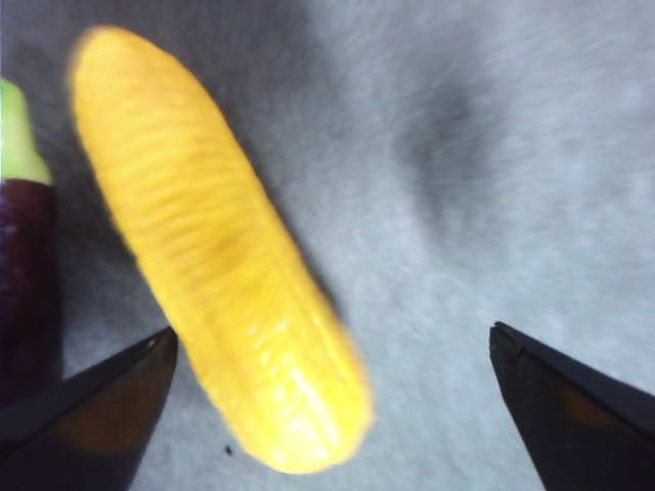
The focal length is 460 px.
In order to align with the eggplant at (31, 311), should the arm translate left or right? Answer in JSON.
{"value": "left"}
